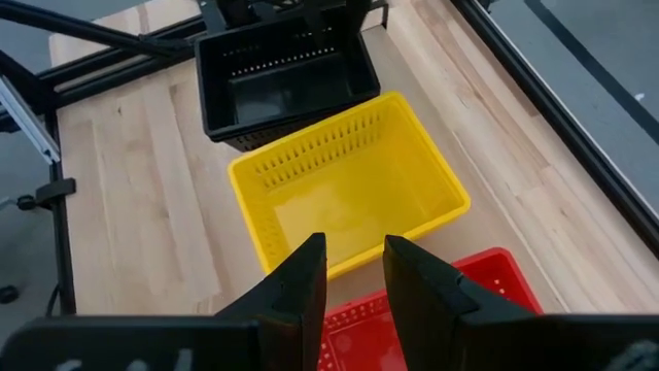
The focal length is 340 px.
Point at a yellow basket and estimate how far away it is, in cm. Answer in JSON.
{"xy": [353, 179], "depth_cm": 31.2}
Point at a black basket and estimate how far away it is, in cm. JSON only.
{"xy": [278, 82], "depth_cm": 37.1}
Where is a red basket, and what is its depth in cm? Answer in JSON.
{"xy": [360, 346], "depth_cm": 26.4}
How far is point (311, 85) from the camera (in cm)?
36.5
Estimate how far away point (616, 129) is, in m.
1.358
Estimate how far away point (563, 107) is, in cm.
48.1
